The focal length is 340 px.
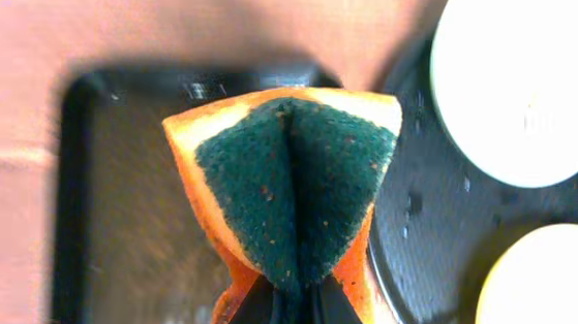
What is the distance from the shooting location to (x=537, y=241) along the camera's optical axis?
0.901 ft

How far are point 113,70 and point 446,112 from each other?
26.2cm

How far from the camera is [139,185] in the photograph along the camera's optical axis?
0.787ft

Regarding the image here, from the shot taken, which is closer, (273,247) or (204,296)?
(273,247)

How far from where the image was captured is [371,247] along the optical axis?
0.246 meters

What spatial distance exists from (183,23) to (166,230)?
0.161m

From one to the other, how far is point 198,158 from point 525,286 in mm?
303

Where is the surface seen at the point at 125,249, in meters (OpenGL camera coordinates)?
(-0.113, -0.060, -0.232)

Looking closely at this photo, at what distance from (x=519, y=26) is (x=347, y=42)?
0.505ft

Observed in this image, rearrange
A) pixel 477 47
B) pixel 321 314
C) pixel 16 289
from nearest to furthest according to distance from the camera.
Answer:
pixel 321 314
pixel 16 289
pixel 477 47

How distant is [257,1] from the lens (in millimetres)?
277

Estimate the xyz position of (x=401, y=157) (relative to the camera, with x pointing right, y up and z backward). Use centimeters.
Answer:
(9.2, 0.4, -27.4)

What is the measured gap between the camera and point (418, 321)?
0.836ft

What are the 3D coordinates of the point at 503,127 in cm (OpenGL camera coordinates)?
(18.6, 3.0, -28.6)

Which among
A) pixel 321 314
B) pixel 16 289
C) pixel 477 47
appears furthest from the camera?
pixel 477 47

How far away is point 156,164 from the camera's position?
24.4 cm

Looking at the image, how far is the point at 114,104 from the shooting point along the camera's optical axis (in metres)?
0.245

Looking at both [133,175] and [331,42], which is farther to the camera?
[331,42]

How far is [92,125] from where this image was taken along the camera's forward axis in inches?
9.47

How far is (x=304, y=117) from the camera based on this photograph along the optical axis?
8.0cm

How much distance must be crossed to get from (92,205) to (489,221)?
30.9 centimetres

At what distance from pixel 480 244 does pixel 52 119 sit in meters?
0.344

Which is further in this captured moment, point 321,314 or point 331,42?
point 331,42
